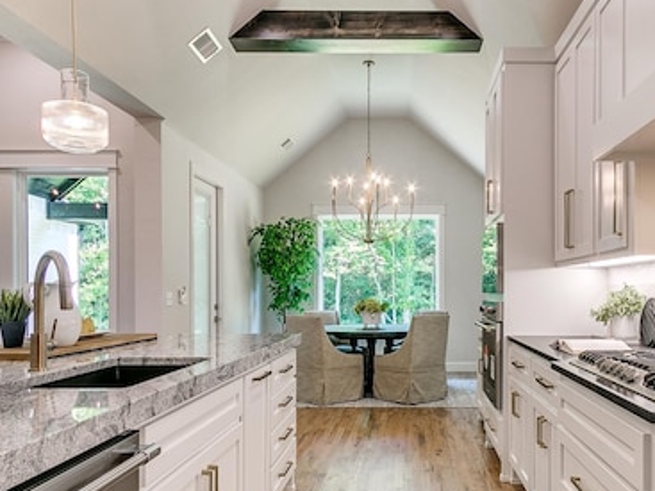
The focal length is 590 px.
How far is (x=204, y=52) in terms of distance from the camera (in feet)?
14.4

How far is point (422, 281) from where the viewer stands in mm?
8114

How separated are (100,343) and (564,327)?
264cm

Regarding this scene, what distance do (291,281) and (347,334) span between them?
4.90ft

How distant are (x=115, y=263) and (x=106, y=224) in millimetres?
343

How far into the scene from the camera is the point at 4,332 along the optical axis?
8.08ft

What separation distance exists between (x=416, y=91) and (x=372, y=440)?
13.6 ft

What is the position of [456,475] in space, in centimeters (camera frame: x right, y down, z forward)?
(83, 148, 363)

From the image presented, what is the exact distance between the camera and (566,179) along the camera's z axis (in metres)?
3.34

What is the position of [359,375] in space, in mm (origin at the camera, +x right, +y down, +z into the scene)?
(340, 1360, 5993)

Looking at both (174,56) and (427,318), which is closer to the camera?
(174,56)

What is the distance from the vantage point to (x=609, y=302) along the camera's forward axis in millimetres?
2902

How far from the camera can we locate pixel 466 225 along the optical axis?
801 cm

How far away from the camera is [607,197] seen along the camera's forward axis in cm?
263

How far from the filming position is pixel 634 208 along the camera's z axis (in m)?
2.30

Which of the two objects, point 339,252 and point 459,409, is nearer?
point 459,409

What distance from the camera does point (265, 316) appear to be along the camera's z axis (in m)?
7.96

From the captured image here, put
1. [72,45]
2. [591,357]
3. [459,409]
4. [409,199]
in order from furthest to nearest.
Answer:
[409,199] → [459,409] → [72,45] → [591,357]

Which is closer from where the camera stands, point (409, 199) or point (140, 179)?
point (140, 179)

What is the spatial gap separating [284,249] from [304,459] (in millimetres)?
3630

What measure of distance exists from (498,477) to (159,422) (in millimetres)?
2726

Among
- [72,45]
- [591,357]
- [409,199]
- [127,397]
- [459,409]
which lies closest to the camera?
[127,397]

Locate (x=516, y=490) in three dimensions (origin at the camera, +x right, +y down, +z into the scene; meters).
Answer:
(1.13, 1.46, 3.35)
